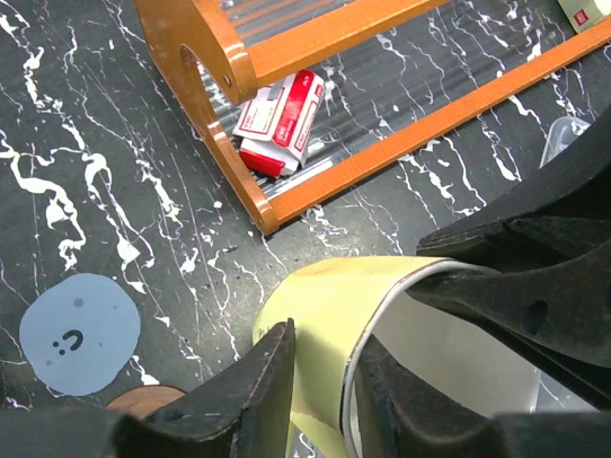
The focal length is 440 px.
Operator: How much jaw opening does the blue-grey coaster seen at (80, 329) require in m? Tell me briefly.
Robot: Something like 0.085 m.
